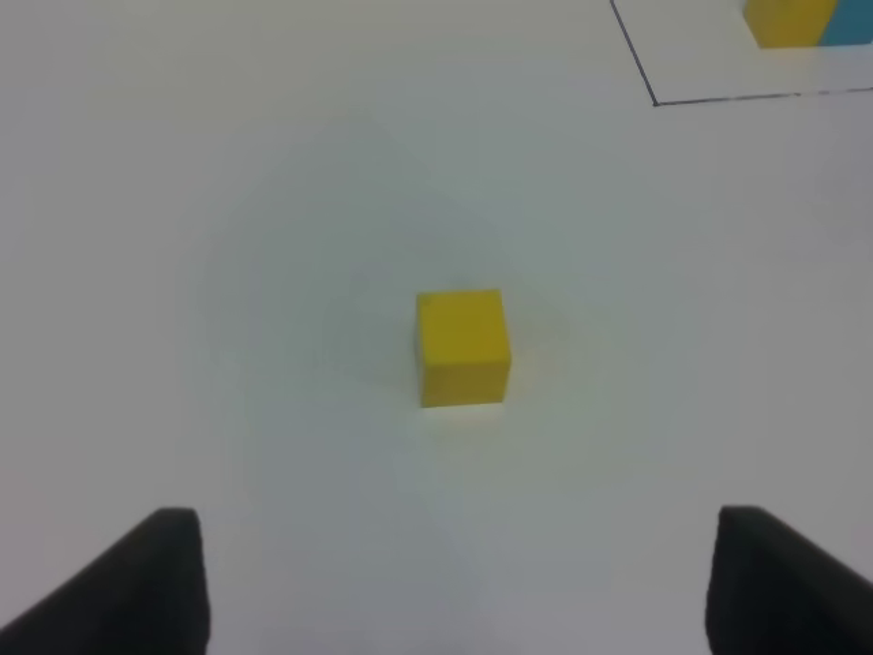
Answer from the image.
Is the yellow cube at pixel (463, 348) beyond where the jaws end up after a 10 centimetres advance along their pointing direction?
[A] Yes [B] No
A
